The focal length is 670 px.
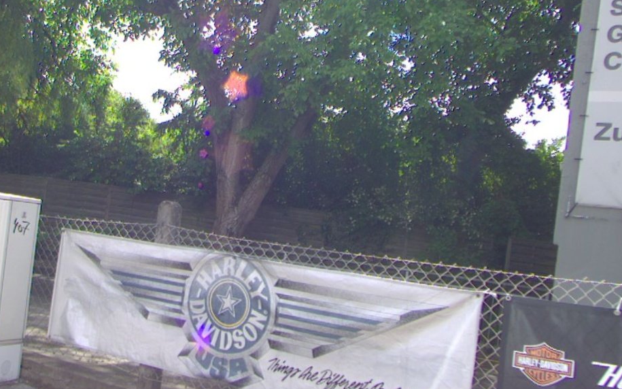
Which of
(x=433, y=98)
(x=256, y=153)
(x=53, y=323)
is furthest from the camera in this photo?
(x=256, y=153)

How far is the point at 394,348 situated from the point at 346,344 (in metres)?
0.27

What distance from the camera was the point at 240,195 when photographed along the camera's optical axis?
14.8m

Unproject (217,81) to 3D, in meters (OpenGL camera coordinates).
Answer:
(-2.13, 2.47, -15.23)

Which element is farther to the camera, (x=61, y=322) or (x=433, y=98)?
(x=433, y=98)

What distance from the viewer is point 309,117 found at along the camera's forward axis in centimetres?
1492

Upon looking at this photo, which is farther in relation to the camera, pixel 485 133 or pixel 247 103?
pixel 485 133

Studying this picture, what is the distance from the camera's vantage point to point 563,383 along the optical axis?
11.4 ft

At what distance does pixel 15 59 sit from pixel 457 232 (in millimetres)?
10095

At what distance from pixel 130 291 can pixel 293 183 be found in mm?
11039

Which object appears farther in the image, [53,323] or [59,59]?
[59,59]

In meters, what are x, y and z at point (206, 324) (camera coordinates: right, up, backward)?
(-0.67, -0.81, -4.25)

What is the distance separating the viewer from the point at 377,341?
3876 mm

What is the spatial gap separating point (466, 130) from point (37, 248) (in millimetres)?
13104

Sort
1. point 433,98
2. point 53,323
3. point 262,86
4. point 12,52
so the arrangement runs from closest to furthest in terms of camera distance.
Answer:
point 53,323, point 433,98, point 12,52, point 262,86

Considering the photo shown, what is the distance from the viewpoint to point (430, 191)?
54.0ft

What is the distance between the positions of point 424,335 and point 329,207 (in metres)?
12.2

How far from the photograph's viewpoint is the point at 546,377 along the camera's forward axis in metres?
3.55

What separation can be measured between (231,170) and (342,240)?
300 cm

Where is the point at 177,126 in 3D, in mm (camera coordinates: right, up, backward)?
(-3533, 1722, -17426)

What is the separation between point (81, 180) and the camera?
16.9 meters

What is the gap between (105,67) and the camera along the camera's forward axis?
20362 mm

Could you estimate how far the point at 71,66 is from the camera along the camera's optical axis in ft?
64.4
